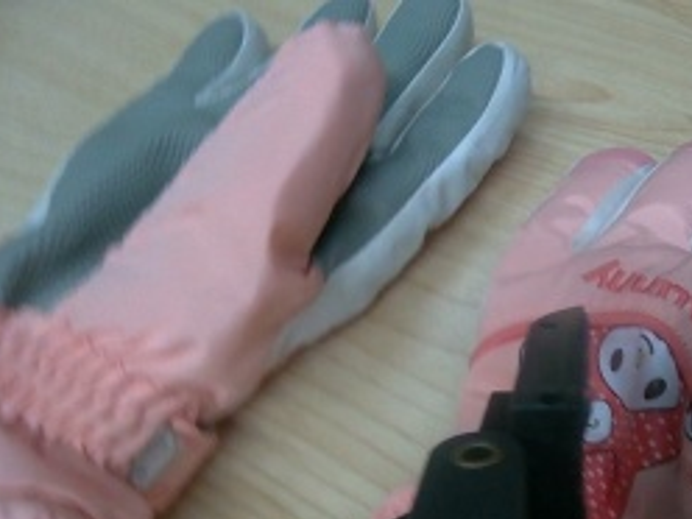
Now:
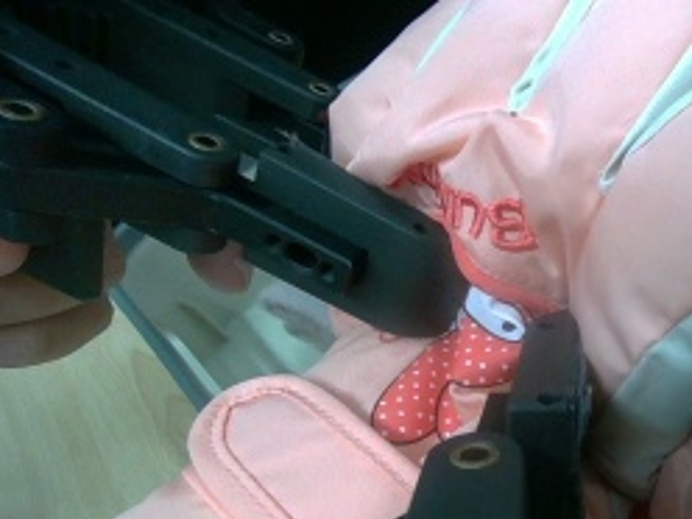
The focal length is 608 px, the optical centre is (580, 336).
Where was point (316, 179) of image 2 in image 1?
moved
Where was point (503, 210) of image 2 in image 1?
moved
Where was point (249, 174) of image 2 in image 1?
moved
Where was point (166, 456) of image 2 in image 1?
out of view
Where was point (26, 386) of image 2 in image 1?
out of view
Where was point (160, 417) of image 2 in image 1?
out of view
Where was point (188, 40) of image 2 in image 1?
out of view
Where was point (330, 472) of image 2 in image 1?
out of view
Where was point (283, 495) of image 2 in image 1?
out of view
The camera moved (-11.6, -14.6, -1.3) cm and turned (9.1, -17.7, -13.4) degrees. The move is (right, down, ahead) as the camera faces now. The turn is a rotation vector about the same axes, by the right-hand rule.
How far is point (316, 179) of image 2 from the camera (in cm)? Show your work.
Match in image 1: it moved, so can't triangulate
Depth ≈ 9.8 cm
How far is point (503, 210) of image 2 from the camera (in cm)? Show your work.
Match in image 1: it moved, so can't triangulate
Depth ≈ 9.7 cm
